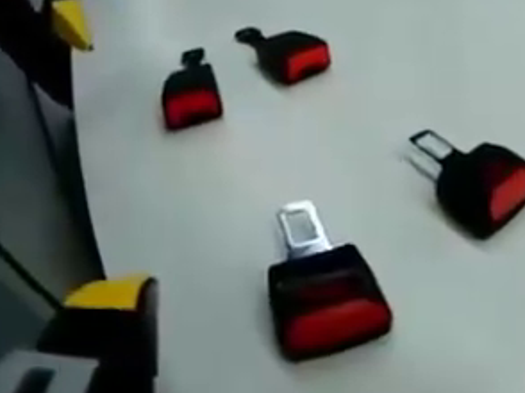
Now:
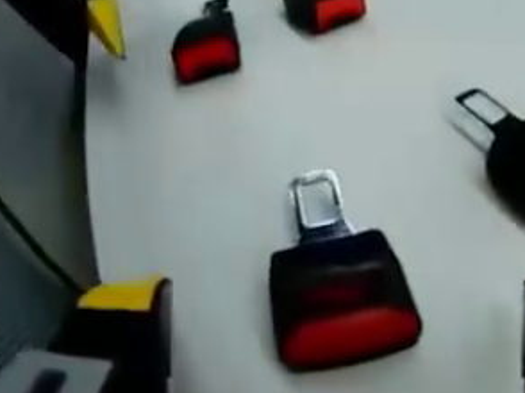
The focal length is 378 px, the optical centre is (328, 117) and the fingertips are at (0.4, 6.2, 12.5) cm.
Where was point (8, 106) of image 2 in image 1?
[0, 152]
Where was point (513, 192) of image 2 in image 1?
[459, 211]
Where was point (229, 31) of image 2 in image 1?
[210, 83]
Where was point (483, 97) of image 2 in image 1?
[432, 137]
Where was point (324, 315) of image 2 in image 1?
[315, 310]
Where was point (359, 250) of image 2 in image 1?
[337, 261]
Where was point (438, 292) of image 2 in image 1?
[403, 292]
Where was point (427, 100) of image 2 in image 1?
[384, 140]
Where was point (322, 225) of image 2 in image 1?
[306, 245]
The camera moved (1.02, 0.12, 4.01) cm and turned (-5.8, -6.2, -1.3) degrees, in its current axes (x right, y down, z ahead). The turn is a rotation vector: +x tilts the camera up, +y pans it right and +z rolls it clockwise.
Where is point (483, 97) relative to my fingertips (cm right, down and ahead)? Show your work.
Same point in image 1: (432, 137)
Lens distortion: small
Corrected for the turn = (432, 137) rotated by (5.8, 6.2, 1.3) degrees = (477, 102)
Parallax in x = 477 − 483 = -6 px, too small to triangulate
Depth by eye ≈ 20.9 cm
Right of the camera ≈ 9.1 cm
Down from the camera ≈ -1.2 cm
Offset = (right, down, depth) − fingertips = (9.1, -1.2, 20.9) − (0.4, 6.2, 12.5) = (8.7, -7.4, 8.4) cm
If I closed now, would that point be between the fingertips? no
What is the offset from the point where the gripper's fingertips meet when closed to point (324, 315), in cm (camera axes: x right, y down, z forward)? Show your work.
Same point in image 1: (315, 310)
Lens distortion: significant, but it mostly cancels in the depth
Corrected for the turn = (315, 310) rotated by (5.8, 6.2, 1.3) degrees = (352, 264)
Parallax in y = 264 − 315 = -51 px
Pixels from centre = 264 − 117 = 147 px
Depth = (focal length × move down − pixels from centre × move ahead) / parallax = (378 × 0.12 − 147 × 4.01) / (-51) = (45.36 − 589.47) / (-51) = -544.11 / (-51) = 10.7 cm
Right of the camera ≈ -0.1 cm
Down from the camera ≈ 6.2 cm
Offset = (right, down, depth) − fingertips = (-0.1, 6.2, 10.7) − (0.4, 6.2, 12.5) = (-0.5, 0.0, -1.8) cm
If I closed now, would that point be between the fingertips? yes
